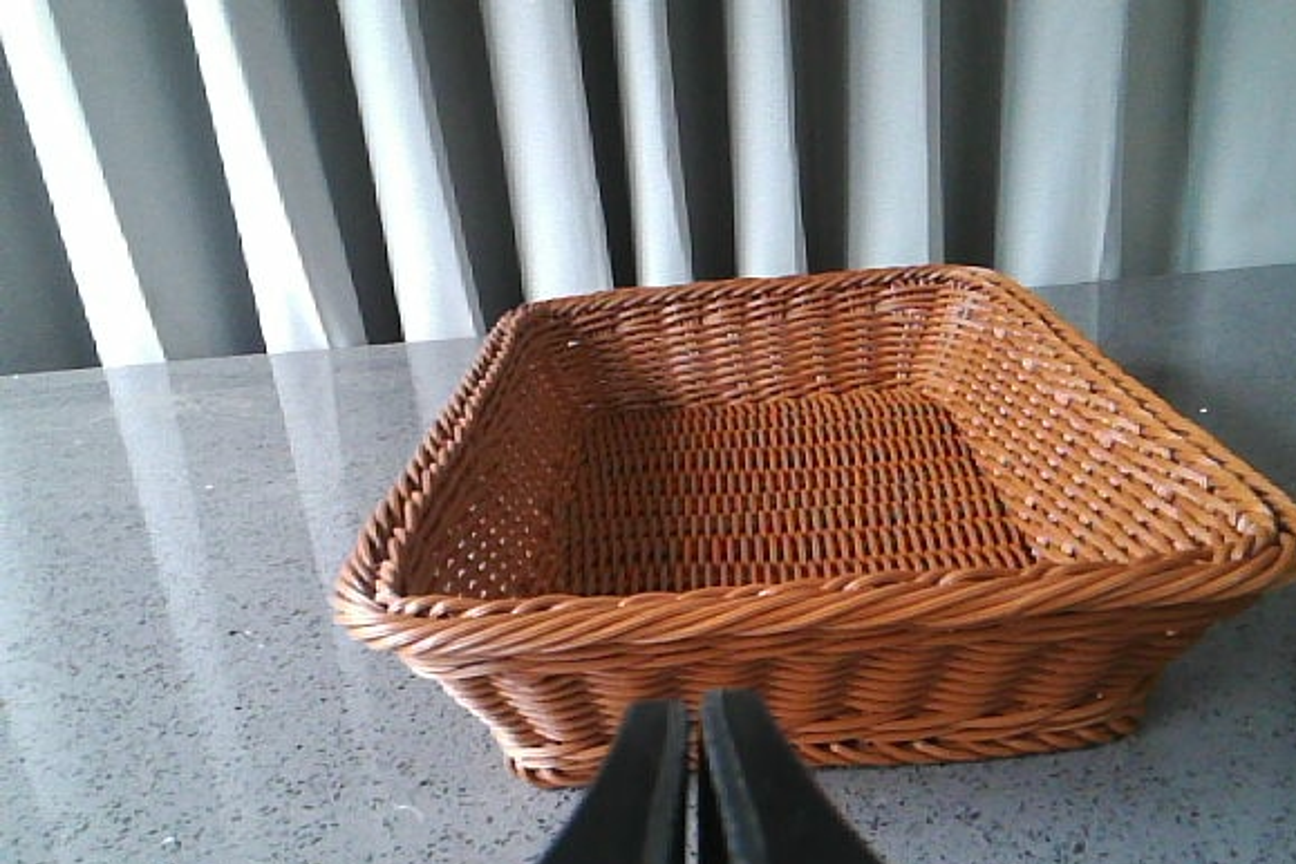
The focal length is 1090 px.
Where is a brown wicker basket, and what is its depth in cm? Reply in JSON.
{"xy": [874, 498], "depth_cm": 44.7}
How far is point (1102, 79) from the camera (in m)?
0.721
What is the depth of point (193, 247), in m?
0.747
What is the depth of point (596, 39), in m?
0.719
